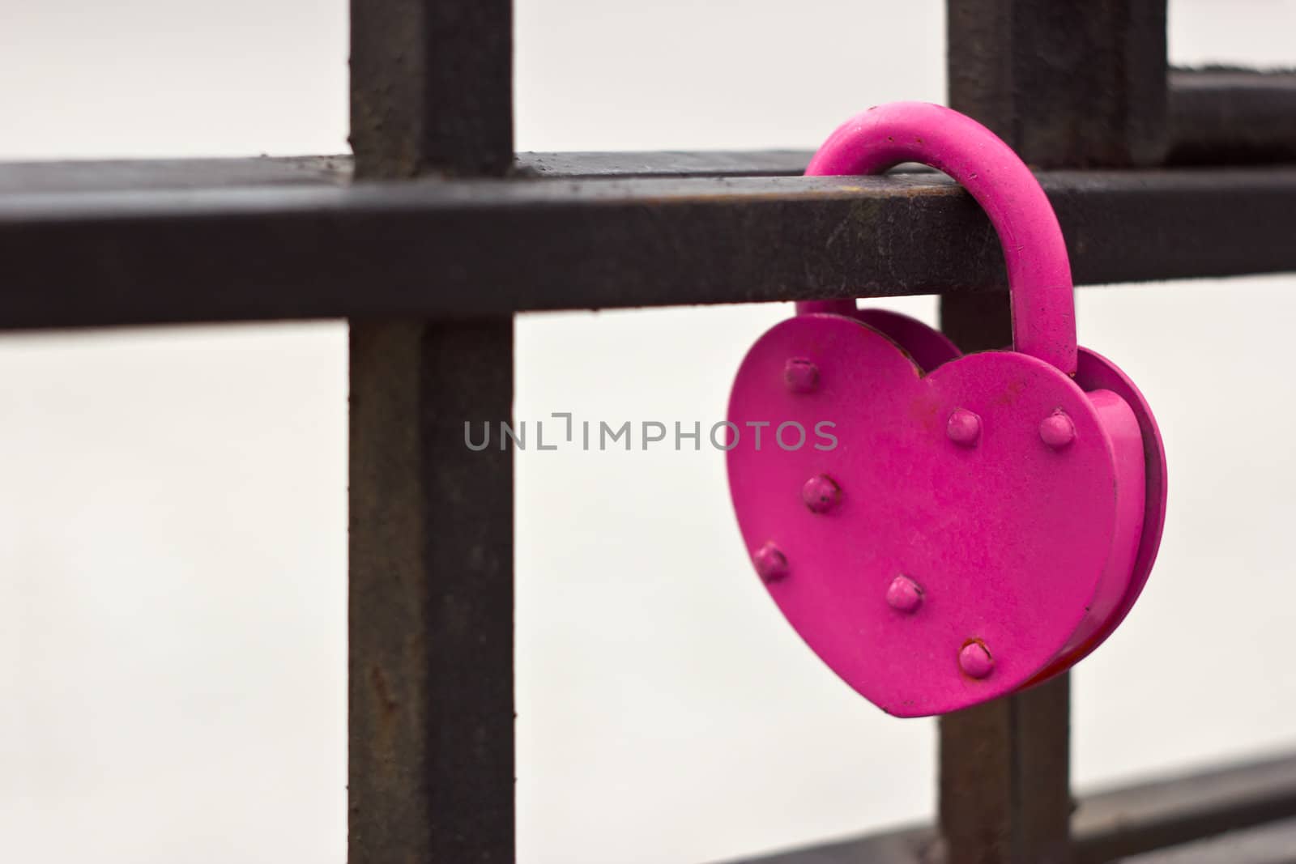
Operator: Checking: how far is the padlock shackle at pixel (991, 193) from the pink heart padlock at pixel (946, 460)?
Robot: 0.04 m
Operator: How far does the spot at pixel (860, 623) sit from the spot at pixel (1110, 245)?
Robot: 0.08 m
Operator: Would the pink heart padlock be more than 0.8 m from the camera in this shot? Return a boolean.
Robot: False
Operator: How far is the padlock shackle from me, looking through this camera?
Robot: 0.34 m
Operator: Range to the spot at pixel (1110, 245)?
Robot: 0.37 m
